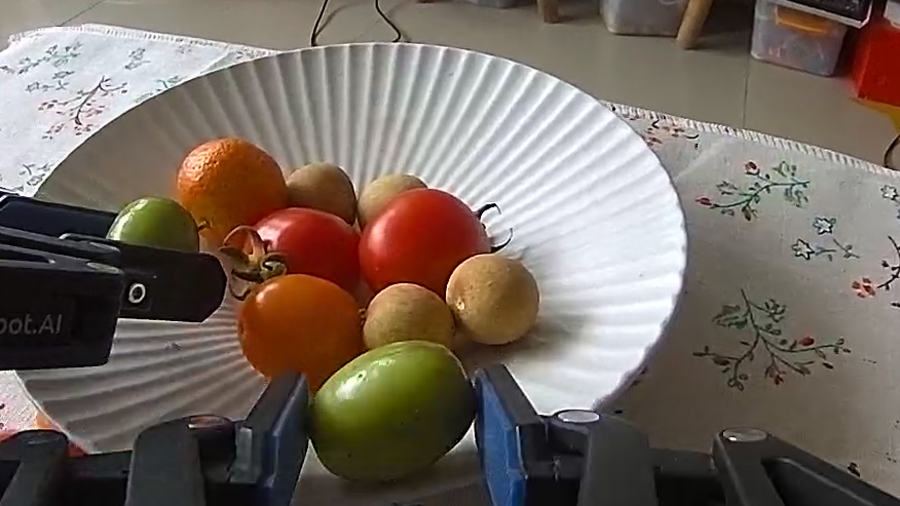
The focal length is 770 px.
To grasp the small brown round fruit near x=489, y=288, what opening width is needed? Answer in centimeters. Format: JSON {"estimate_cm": 2.3}
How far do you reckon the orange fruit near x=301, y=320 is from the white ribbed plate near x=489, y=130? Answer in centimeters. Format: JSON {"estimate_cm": 11.8}
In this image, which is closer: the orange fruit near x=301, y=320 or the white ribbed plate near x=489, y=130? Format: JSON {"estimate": "orange fruit"}
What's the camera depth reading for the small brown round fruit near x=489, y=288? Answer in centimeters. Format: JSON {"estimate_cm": 19.6}
